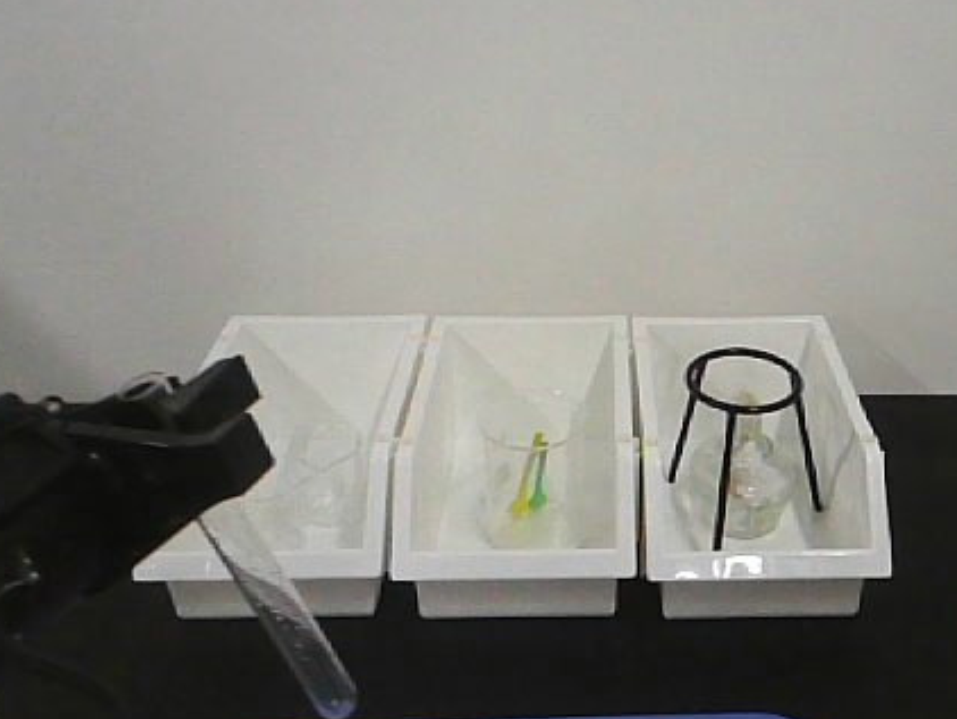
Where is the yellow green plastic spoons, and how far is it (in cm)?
(531, 495), 82.2 cm
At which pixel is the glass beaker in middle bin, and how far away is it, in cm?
(511, 434), 90.5 cm
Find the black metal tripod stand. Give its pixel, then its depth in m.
(695, 373), 0.885 m
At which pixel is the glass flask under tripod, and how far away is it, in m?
(740, 486), 0.814 m
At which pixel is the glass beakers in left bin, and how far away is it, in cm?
(325, 443), 90.3 cm
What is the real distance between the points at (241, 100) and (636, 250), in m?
0.335
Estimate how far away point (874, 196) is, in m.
0.908
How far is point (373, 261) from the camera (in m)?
0.929
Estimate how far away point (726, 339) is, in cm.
88.1
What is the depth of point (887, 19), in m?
0.854
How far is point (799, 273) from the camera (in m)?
0.939
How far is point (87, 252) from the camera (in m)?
0.929
